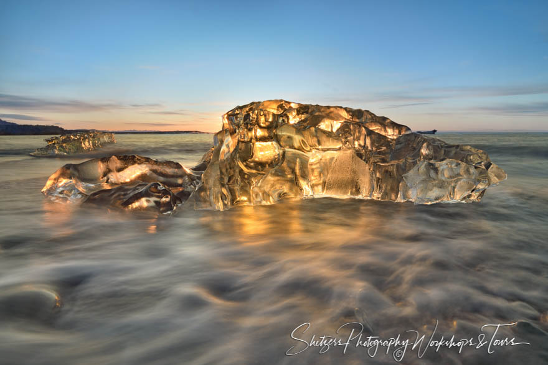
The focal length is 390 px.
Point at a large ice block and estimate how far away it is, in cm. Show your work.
Position in the image: (297, 161)
Edges: (48, 180), (503, 171)
Size in the image = sqrt((503 - 48)^2 + (180 - 171)^2) = 455 px
Real size ≈ 145.0 cm
Depth = focal length * real size / size in the image = 390 * 145.0 / 455 = 124.3 cm
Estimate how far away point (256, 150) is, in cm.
120.7
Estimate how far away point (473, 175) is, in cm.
117.0
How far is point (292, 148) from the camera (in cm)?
120.5
